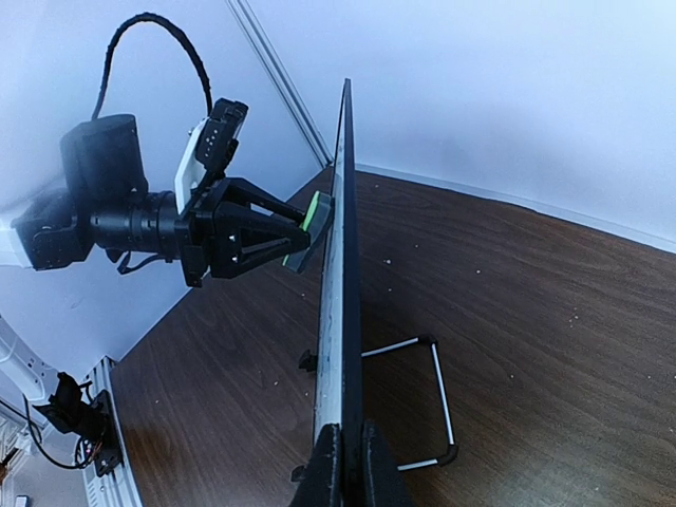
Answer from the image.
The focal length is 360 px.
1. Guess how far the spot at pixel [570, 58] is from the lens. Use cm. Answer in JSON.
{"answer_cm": 30.1}
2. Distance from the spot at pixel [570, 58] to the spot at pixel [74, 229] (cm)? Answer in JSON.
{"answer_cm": 52.7}
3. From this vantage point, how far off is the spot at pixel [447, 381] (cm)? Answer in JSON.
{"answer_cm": 35.8}
